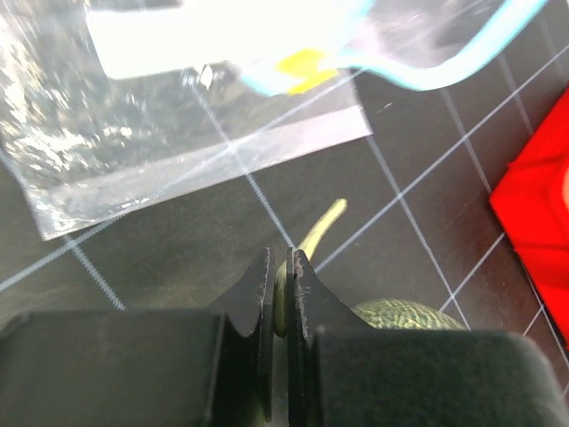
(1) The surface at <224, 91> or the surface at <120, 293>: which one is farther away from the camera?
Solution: the surface at <224, 91>
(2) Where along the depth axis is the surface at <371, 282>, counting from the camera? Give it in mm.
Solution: around 287mm
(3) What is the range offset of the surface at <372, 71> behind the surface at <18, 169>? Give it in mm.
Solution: around 116mm
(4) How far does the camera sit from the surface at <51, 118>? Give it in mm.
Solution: around 193mm
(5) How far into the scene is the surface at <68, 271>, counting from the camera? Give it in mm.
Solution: around 193mm
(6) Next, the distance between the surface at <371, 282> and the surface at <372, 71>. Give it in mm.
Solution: around 172mm
